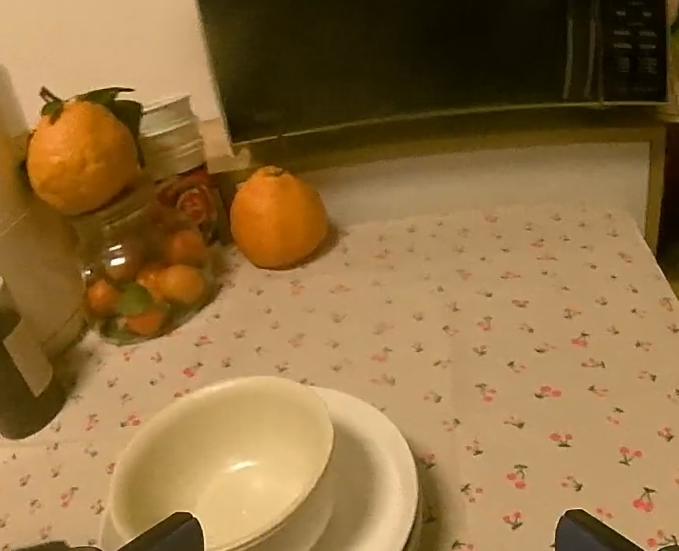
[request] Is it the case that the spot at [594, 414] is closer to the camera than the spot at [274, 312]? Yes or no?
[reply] Yes
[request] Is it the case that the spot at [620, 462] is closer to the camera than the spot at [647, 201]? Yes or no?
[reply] Yes
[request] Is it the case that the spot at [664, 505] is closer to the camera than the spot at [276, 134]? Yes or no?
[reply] Yes
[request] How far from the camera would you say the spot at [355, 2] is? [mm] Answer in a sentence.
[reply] It's about 502 mm away.
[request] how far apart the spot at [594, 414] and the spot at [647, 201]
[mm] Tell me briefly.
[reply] Around 383 mm.
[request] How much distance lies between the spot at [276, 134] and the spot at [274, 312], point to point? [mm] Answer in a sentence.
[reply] That's roughly 183 mm.
